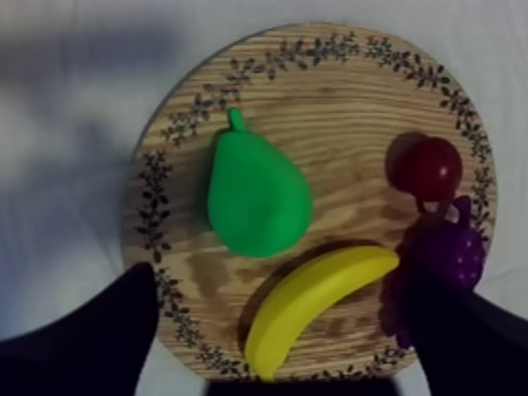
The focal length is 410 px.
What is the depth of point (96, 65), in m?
0.270
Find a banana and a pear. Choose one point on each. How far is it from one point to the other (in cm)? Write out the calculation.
Banana: at (318, 307), depth ≈ 30.4 cm
Pear: at (254, 195), depth ≈ 26.3 cm
Offset across the image ≈ 9.7 cm
Depth offset = 30.4 - 26.3 = 4.1 cm
Distance = √(offset across the image² + depth offset²) = √(9.7² + 4.1²) = 10.5 cm
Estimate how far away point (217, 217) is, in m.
0.273
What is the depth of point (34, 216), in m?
0.281
